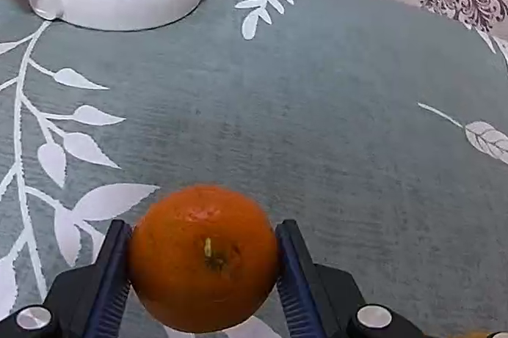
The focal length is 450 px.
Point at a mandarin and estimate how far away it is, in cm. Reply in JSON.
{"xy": [202, 254], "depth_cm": 10.1}
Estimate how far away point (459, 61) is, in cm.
34.7
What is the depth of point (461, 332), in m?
0.160
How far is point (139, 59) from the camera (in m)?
0.278
